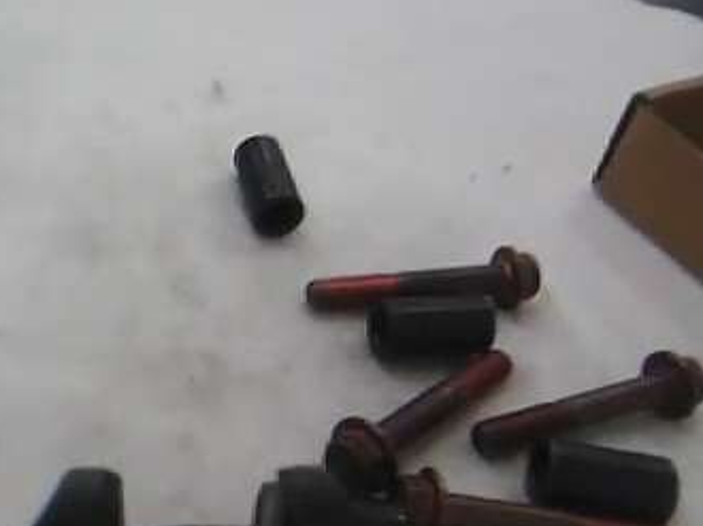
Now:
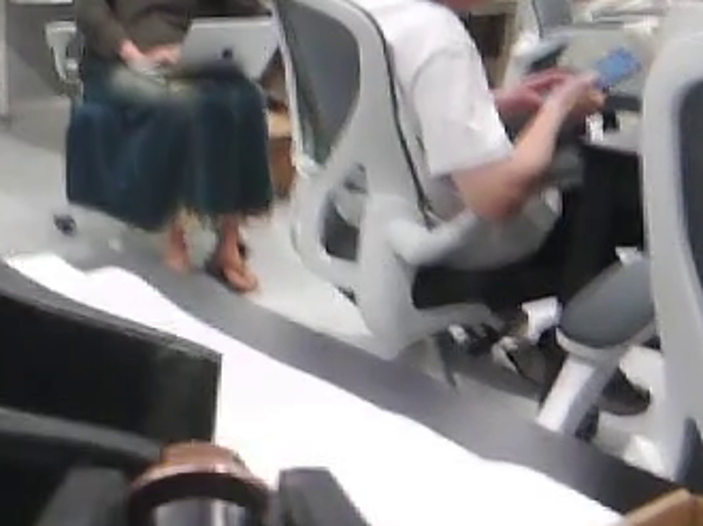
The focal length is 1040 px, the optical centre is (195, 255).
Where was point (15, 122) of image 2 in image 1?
out of view
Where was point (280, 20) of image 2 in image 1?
out of view
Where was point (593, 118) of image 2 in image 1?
out of view
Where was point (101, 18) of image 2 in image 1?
out of view
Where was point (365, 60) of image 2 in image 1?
out of view
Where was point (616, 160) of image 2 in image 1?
out of view
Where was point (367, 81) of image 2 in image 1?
out of view
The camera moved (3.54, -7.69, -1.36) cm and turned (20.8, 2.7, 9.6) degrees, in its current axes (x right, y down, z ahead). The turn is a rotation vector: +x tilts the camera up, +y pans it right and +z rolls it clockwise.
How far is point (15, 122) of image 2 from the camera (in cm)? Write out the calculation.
Match in image 1: out of view, so can't triangulate
Depth by eye ≈ 515.1 cm
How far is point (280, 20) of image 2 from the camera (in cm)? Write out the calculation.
Match in image 1: out of view, so can't triangulate
Depth by eye ≈ 205.0 cm
